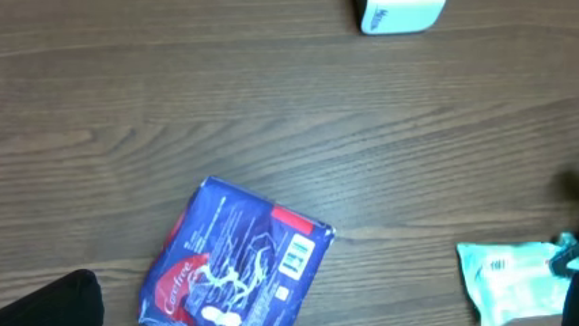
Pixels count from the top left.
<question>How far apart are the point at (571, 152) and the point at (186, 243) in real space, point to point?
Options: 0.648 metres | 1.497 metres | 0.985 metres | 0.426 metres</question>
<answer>0.426 metres</answer>
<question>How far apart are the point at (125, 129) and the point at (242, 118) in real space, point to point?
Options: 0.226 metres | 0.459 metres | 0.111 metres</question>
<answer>0.111 metres</answer>
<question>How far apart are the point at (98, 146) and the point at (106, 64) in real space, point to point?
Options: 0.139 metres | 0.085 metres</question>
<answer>0.085 metres</answer>
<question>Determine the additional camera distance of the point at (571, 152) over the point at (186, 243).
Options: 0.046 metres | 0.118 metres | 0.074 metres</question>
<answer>0.118 metres</answer>
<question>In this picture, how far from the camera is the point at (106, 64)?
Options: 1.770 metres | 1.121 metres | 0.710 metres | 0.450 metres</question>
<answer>0.450 metres</answer>
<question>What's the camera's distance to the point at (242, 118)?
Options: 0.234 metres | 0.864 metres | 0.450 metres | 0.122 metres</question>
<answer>0.450 metres</answer>
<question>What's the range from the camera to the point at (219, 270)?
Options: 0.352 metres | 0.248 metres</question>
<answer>0.352 metres</answer>
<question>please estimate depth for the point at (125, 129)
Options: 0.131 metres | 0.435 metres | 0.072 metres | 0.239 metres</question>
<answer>0.435 metres</answer>
